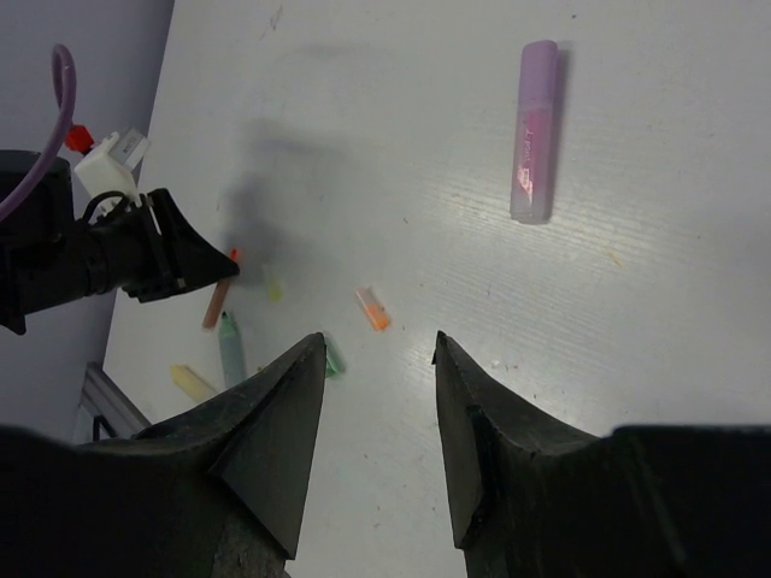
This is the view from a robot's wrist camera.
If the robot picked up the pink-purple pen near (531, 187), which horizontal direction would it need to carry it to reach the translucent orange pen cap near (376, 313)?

left

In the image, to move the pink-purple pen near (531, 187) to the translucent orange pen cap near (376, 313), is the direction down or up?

down

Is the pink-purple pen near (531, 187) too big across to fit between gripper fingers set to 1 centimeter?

yes

